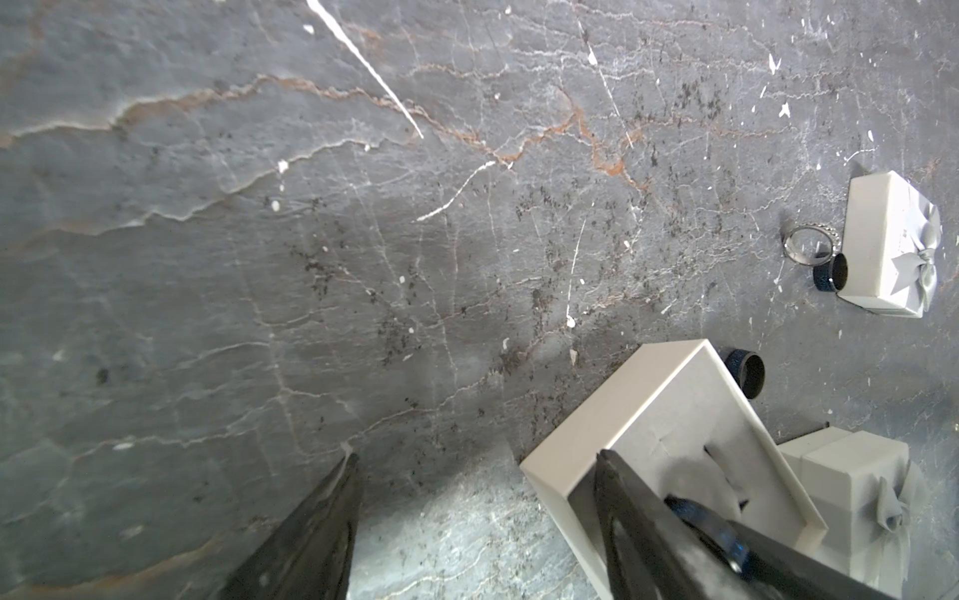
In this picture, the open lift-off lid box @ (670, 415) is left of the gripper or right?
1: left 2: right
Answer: 2
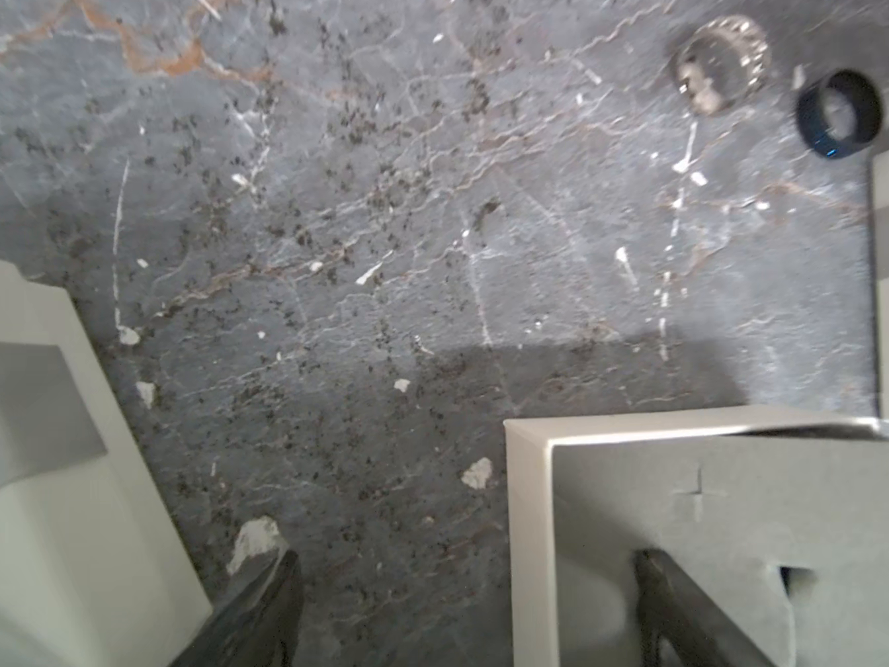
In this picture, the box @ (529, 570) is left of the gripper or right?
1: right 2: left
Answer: 1
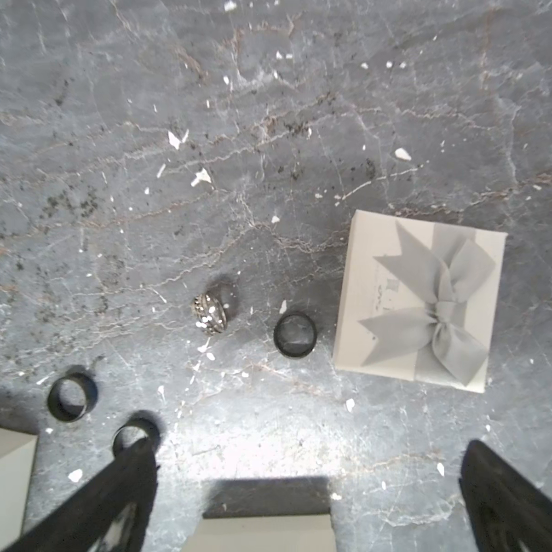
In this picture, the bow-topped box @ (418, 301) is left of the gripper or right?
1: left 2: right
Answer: 2
